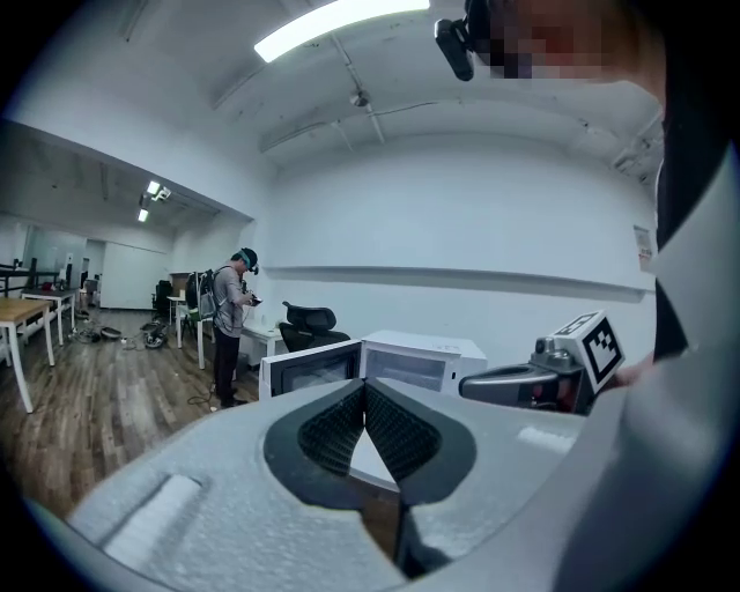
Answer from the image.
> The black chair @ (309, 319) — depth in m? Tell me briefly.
0.99 metres.
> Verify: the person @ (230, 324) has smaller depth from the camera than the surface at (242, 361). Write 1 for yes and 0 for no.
1
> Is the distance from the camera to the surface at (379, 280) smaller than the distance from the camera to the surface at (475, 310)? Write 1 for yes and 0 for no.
0
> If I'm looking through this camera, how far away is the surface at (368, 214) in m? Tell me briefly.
Looks like 1.74 metres.
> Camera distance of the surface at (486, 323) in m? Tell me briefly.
1.41 metres from the camera.
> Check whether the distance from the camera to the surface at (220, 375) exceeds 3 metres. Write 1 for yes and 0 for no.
0
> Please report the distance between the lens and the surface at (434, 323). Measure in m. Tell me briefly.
Roughly 1.57 metres from the viewpoint.
